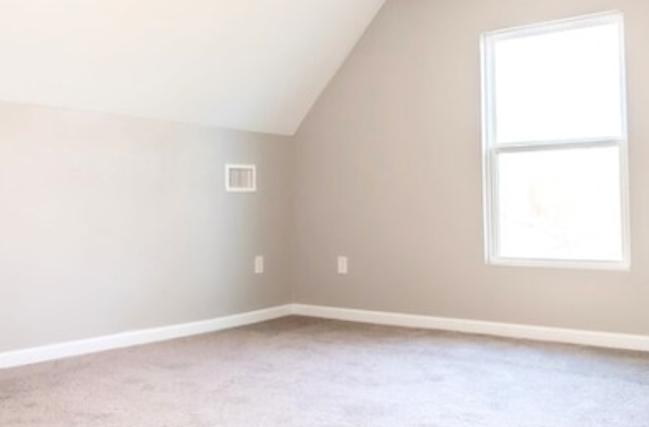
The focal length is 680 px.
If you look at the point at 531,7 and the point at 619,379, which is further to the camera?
the point at 531,7

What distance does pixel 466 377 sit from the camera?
3.41 meters

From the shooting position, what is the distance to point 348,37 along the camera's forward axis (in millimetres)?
5037

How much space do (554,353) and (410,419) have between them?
58.0 inches

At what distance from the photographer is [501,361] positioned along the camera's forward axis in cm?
373

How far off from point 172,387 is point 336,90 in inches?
109

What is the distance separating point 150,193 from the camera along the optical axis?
444cm

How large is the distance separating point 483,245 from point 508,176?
1.57 ft

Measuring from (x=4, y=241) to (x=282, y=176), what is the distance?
88.9 inches

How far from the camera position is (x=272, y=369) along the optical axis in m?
3.62

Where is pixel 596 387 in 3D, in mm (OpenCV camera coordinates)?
(1260, 806, 3197)

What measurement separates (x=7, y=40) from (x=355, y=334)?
2719 millimetres

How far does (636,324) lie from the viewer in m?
3.96

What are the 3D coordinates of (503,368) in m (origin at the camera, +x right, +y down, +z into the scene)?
(0.93, 0.80, 3.59)

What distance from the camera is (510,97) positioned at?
176 inches

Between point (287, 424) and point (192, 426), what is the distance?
1.21ft

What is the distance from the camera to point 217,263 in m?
4.88

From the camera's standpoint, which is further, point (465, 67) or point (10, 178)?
point (465, 67)

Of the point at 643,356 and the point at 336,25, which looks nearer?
the point at 643,356

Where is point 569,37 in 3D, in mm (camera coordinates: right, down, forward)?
(1550, -1115, 4237)

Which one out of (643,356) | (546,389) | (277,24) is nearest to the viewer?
(546,389)

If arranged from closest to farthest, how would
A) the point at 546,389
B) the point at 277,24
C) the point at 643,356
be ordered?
the point at 546,389 < the point at 643,356 < the point at 277,24

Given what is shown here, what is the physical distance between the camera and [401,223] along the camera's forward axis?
4913 millimetres
